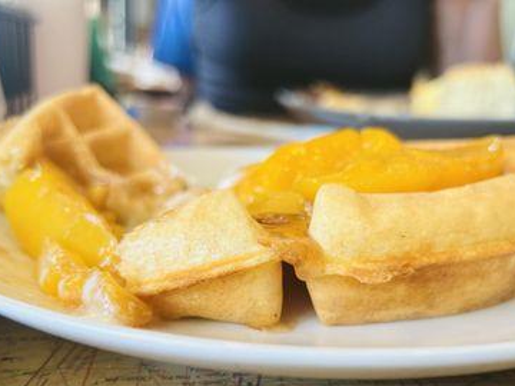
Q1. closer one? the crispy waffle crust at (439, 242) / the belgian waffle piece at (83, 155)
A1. crispy waffle crust

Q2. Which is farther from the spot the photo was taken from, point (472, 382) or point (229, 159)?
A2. point (229, 159)

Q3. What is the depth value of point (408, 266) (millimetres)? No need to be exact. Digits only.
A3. 278

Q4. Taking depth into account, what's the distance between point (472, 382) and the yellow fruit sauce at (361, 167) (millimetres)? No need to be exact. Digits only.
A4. 73

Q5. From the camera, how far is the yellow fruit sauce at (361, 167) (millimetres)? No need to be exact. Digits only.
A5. 301

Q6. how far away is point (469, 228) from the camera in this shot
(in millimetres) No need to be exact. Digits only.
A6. 286

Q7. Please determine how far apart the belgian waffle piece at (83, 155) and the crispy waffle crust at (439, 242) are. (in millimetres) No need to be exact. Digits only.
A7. 152

